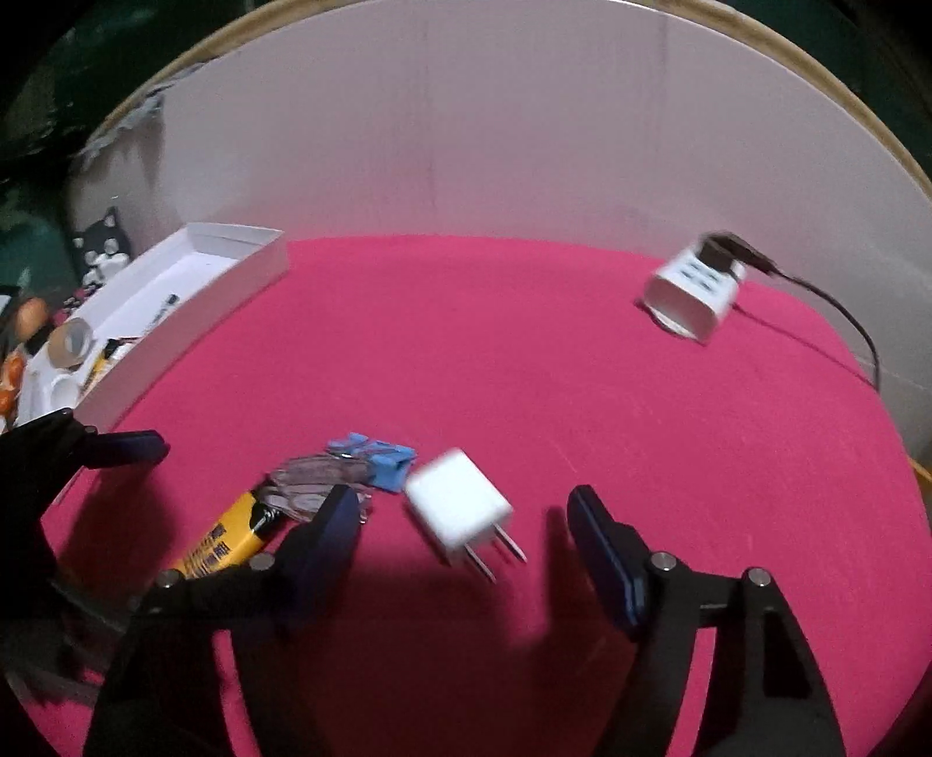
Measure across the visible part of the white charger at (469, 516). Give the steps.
Actual size ≈ 2.7 cm
Endpoints: (434, 541), (502, 494)
Apparent size = √((502 - 434)² + (541 - 494)²) = 83 px
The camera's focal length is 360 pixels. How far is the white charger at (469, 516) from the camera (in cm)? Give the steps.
Distance from the camera = focal length × actual size / apparent size = 360 × 2.7 / 83 = 11.7 cm
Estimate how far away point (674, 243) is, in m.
0.27
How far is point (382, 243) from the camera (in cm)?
31.1
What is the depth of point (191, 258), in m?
0.34
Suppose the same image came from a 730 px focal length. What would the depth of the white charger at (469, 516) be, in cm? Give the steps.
Distance from the camera = focal length × actual size / apparent size = 730 × 2.7 / 83 = 23.7 cm
